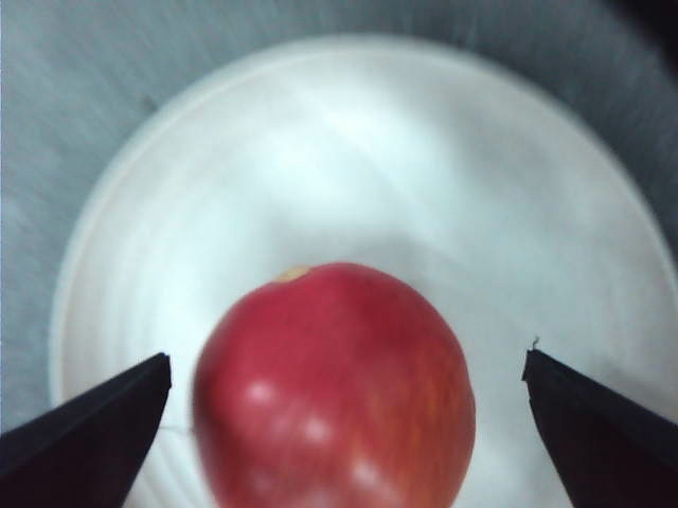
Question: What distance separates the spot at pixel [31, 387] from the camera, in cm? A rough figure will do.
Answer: Approx. 18 cm

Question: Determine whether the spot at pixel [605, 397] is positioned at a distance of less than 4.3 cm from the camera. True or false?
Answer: False

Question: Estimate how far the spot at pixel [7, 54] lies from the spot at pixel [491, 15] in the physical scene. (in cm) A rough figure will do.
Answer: Approx. 18 cm

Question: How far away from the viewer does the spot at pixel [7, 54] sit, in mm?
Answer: Approx. 187 mm

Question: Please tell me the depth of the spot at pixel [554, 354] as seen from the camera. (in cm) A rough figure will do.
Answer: Approx. 16 cm

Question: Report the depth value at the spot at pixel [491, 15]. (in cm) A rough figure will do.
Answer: Approx. 16 cm

